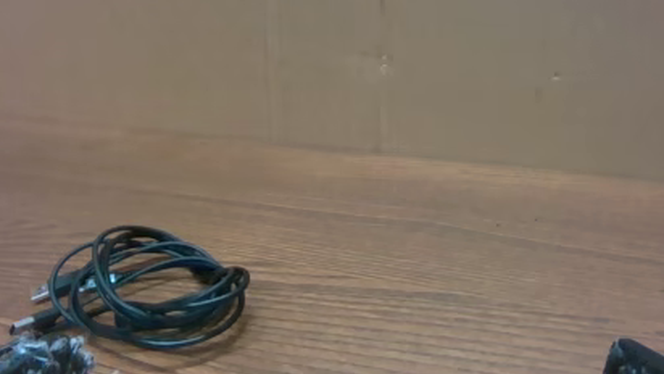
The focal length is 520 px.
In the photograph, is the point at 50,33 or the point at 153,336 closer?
the point at 153,336

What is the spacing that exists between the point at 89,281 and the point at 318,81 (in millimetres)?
351

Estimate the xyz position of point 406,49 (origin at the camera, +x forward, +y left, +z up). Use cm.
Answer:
(58.8, -8.5, 15.7)

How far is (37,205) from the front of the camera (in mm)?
561

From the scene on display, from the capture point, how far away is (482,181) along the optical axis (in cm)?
57.1

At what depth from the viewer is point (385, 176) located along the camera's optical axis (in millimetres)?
594

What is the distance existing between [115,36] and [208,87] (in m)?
0.150

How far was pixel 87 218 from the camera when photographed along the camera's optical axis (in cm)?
53.1

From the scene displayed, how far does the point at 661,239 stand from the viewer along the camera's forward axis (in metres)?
0.454

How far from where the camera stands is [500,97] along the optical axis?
576 millimetres

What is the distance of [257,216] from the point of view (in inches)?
20.48

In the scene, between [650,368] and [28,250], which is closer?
[650,368]

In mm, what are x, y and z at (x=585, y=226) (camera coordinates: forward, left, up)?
(479, -236, -37)

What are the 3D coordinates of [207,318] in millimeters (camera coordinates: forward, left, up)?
(366, 86, -90)

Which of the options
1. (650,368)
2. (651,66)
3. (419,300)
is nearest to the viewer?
(650,368)

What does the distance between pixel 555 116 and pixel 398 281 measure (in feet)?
0.937

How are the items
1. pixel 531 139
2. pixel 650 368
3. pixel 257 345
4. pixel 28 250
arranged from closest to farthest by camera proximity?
1. pixel 650 368
2. pixel 257 345
3. pixel 28 250
4. pixel 531 139

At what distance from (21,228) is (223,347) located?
0.942 feet

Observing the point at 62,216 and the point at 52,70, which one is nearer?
the point at 62,216

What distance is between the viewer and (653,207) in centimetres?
50.5

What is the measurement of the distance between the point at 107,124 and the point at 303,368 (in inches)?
22.69

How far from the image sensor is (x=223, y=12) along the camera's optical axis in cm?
64.3

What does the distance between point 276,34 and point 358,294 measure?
36.1 centimetres
